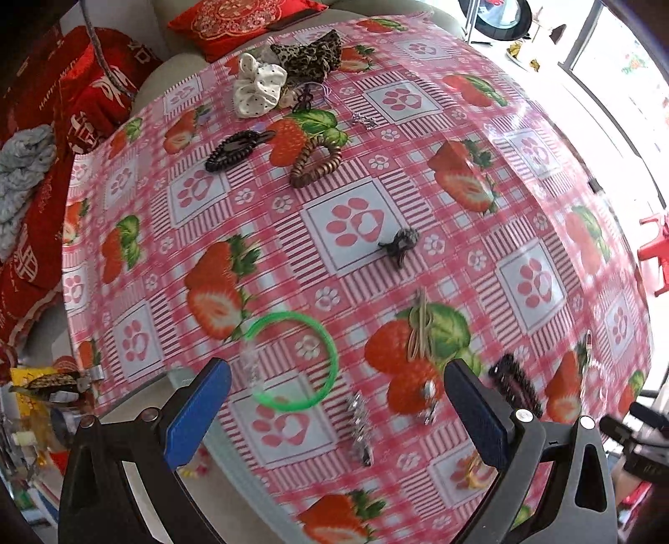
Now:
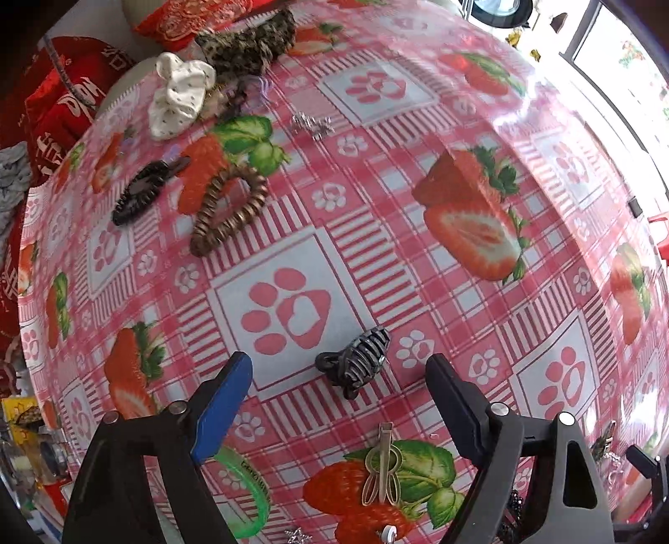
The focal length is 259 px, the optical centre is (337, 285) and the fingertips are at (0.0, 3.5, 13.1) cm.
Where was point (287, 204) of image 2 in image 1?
[353, 164]
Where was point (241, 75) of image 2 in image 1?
[305, 80]
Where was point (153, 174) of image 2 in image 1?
[246, 139]
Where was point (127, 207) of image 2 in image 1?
[219, 160]
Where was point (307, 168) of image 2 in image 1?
[363, 145]
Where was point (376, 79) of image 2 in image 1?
[402, 94]
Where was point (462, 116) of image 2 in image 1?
[457, 121]
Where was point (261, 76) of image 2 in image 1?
[322, 83]
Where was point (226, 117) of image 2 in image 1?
[299, 109]
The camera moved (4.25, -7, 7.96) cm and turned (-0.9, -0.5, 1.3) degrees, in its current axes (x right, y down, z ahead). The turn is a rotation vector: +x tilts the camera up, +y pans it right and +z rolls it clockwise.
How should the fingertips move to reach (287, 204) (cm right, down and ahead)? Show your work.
Match in image 1: (353, 164)
Lens distortion: small
Without the rotation = (353, 164) rotated by (0.9, 0.5, -1.3) degrees = (353, 159)
Disparity in x = 353 − 287 = 66 px
Pixels from centre = 353 − 337 = 16 px
Depth = (focal length × move right − pixels from centre × move ahead) ÷ disparity = (259 × 4.25 − 16 × 7.96) ÷ 66 = (1100.75 − 127.36) ÷ 66 = 973.39 ÷ 66 = 14.7 cm
Right of the camera ≈ -3.0 cm
Down from the camera ≈ -4.9 cm
From the fingertips = (right, down, depth) − fingertips = (-3.0, -4.9, 14.7) − (0.0, 3.5, 13.1) = (-3.0, -8.4, 1.6) cm
Between the fingers? no
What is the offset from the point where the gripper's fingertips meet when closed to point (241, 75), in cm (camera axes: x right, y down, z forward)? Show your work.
Match in image 1: (305, 80)
Lens distortion: too large to triangulate
Depth ≈ 15.9 cm
Right of the camera ≈ -8.4 cm
Down from the camera ≈ -18.4 cm
From the fingertips = (right, down, depth) − fingertips = (-8.4, -18.4, 15.9) − (0.0, 3.5, 13.1) = (-8.4, -21.9, 2.8) cm
Between the fingers? no
